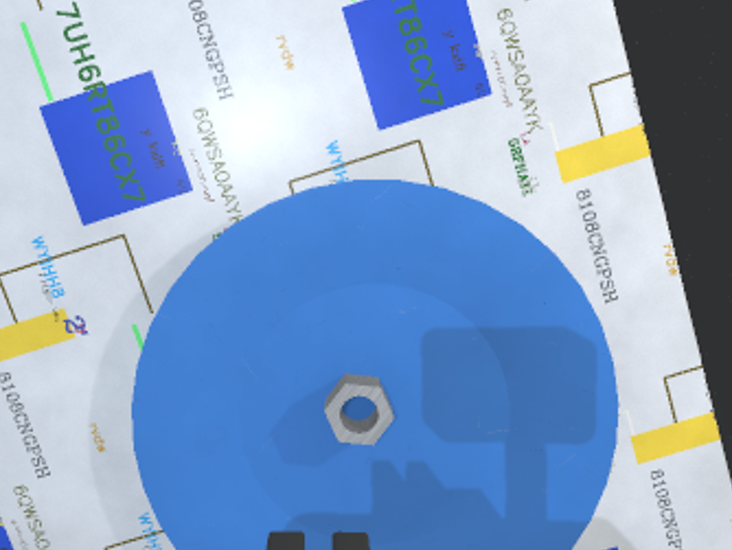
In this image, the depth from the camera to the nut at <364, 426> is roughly 11.0 inches.
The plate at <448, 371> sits 11.4 inches from the camera.
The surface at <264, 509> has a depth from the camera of 11.5 inches.
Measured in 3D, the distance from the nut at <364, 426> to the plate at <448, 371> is 2.2 inches.
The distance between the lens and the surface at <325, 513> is 11.6 inches.
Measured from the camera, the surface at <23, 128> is 10.4 inches away.
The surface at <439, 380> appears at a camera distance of 11.4 inches.
